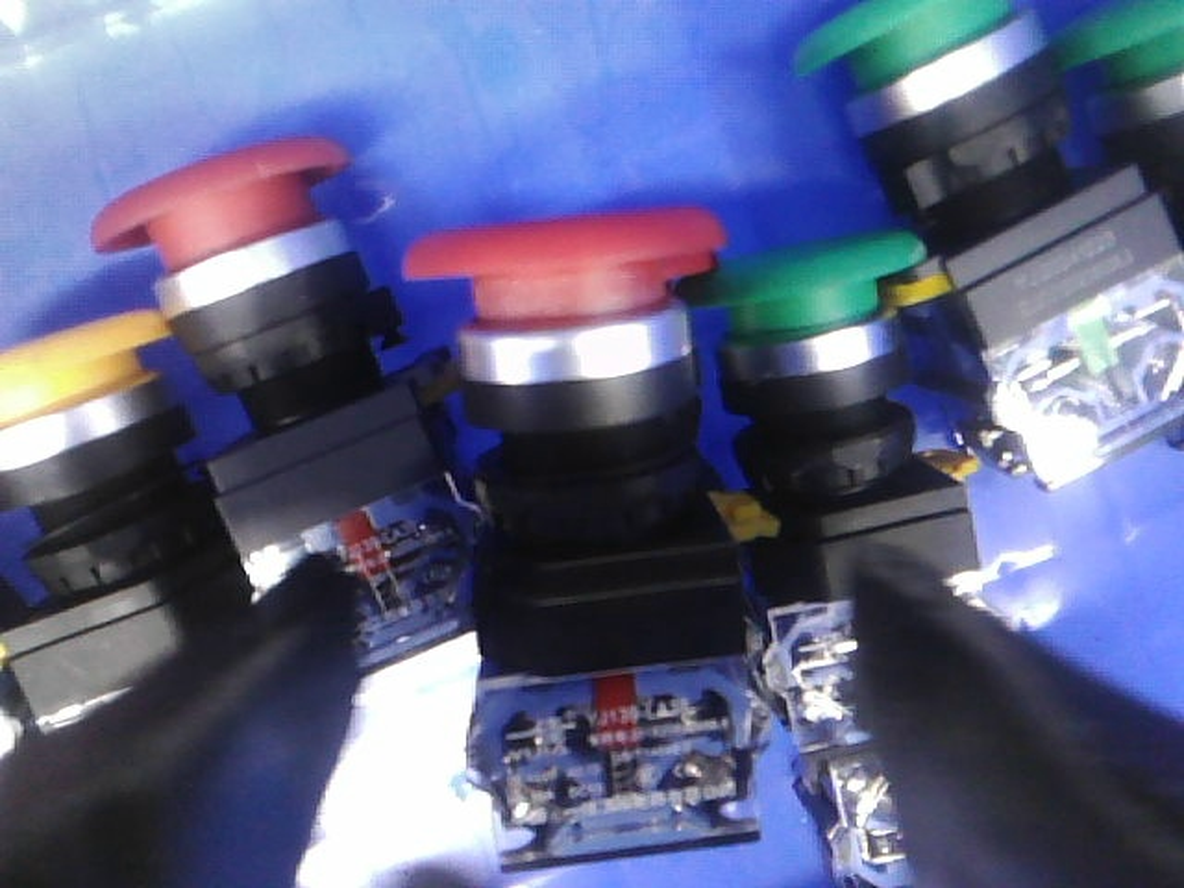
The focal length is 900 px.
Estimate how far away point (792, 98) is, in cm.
15.7
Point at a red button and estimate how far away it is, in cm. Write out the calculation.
Position in the image: (235, 198)
Edges: (96, 248), (348, 160)
Apparent span = √((348 - 96)² + (248 - 160)²) = 267 px
True span ≈ 3.7 cm
Depth = focal length · true span / apparent span = 900 · 3.7 / 267 = 12.5 cm
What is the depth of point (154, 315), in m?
0.13
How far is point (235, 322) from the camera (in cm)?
12.9
